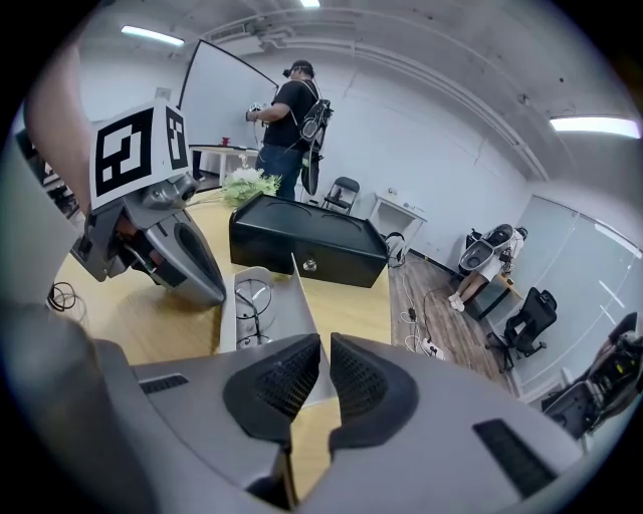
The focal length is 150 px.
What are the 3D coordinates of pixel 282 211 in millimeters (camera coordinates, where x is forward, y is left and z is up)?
(260, 77, 84)

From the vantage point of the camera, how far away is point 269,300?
18.9 cm

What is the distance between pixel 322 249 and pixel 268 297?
9.9 cm

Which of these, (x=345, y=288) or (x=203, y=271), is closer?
(x=203, y=271)

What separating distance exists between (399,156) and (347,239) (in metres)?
2.764

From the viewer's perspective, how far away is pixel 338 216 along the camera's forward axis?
1.061ft

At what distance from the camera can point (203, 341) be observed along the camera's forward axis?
123mm

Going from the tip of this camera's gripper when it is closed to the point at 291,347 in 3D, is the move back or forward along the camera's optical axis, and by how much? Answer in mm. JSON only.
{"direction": "back", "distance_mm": 22}

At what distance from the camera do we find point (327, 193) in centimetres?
268.6

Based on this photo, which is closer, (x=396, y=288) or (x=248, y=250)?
(x=248, y=250)

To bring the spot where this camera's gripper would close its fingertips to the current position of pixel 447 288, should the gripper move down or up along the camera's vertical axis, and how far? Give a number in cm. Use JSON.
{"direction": "down", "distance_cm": 46.3}

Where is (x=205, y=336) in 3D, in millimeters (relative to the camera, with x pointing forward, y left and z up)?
(127, 129, -84)

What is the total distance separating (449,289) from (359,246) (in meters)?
2.865

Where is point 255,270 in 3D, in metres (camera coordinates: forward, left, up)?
(0.189, 0.092, -0.016)

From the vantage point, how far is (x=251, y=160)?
2.492m

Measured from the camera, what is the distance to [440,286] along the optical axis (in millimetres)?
2136

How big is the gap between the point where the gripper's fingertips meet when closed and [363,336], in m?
0.113

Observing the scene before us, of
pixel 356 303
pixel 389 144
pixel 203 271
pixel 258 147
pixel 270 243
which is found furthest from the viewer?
pixel 389 144

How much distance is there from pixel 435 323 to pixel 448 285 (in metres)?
1.333

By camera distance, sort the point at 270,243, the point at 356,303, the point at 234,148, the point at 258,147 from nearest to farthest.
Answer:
the point at 270,243 → the point at 356,303 → the point at 234,148 → the point at 258,147

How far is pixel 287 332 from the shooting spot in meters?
0.162

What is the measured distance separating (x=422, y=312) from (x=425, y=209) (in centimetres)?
190.8

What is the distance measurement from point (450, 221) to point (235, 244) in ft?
11.047

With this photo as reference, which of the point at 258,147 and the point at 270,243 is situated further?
the point at 258,147

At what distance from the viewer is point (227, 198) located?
35.1 centimetres

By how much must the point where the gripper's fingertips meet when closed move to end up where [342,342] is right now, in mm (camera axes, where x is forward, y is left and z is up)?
(-13, -18, -3)

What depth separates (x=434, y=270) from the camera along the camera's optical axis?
2566 mm
